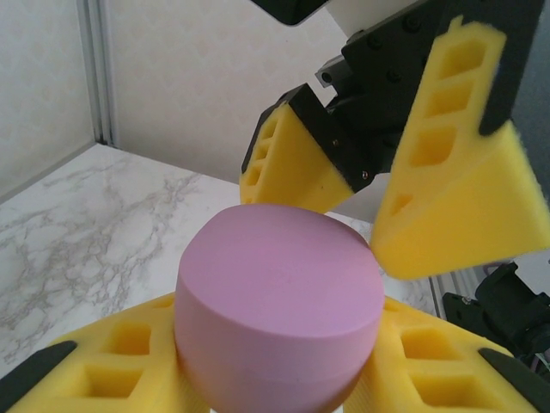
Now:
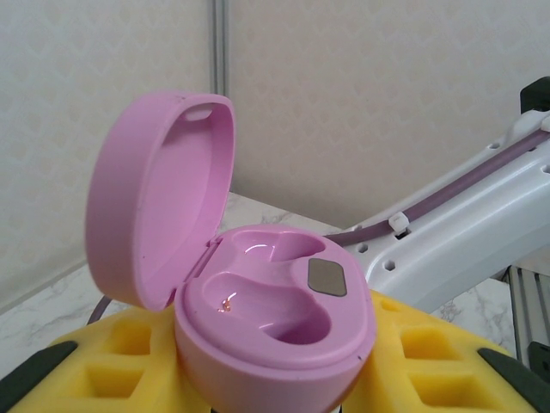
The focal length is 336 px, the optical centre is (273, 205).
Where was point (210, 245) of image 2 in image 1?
moved
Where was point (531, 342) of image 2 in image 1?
[445, 293]
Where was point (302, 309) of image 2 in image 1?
moved
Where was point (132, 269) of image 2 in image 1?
out of view
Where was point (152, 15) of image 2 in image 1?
out of view
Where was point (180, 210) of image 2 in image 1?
out of view
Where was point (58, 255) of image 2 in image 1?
out of view
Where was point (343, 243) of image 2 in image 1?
moved
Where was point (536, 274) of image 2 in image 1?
hidden
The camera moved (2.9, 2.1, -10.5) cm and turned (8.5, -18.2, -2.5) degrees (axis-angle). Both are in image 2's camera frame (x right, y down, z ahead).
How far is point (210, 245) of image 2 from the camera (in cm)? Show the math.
Same point in image 1: it moved, so can't triangulate
Estimated depth ≈ 8.7 cm
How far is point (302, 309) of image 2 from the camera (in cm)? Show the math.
Same point in image 1: it moved, so can't triangulate
Estimated depth ≈ 6.7 cm
